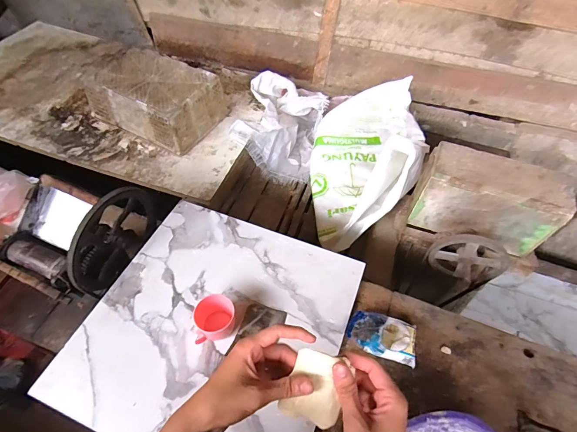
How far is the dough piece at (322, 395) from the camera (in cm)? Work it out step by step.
Edges: (346, 358), (320, 428)
Physical size ≈ 8.2 cm
Size in pixels = √((346 − 320)² + (428 − 358)²) = 75 px
Focal length ≈ 350 px
Distance from the camera = focal length × physical size / size in pixels = 350 × 8.2 / 75 = 38.3 cm
